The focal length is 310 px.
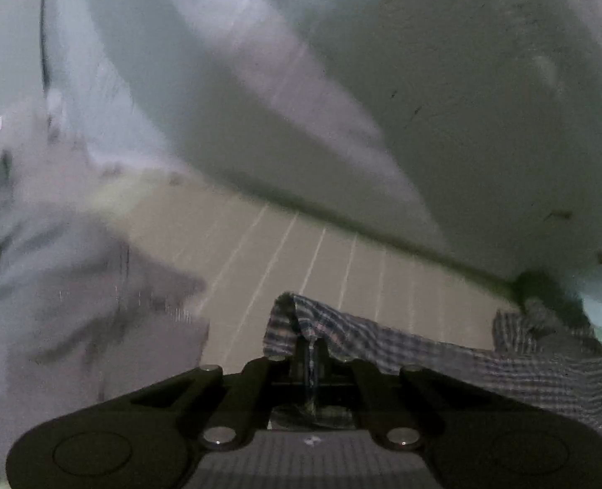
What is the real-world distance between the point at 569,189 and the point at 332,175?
0.790 ft

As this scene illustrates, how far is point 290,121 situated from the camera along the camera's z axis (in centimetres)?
29.0

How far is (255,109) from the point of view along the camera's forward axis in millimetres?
292

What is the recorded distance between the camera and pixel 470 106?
213mm

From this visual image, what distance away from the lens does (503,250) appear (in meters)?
0.30

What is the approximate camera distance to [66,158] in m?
0.38

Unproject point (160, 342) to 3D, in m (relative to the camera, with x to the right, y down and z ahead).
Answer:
(-0.108, 0.072, 0.214)

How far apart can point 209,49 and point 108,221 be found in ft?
0.69

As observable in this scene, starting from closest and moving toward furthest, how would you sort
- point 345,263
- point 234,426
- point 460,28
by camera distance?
point 234,426 → point 460,28 → point 345,263

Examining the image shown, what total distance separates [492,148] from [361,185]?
137mm

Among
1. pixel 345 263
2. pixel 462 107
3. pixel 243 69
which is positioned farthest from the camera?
pixel 345 263

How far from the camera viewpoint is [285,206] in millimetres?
371

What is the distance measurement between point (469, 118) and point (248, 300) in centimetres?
24.6

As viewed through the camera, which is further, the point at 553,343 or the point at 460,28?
the point at 553,343

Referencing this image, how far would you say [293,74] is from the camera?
0.26m

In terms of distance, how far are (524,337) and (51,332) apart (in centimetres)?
44.6

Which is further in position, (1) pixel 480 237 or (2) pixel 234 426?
(1) pixel 480 237

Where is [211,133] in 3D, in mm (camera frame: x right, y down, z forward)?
(-101, -125, 329)

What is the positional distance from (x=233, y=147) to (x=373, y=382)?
307 millimetres

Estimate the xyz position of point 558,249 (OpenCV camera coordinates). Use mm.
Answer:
(283, -3, 261)

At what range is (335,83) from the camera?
0.25 meters

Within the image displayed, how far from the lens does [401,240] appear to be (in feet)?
1.15

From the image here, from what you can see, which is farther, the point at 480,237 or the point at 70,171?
the point at 70,171
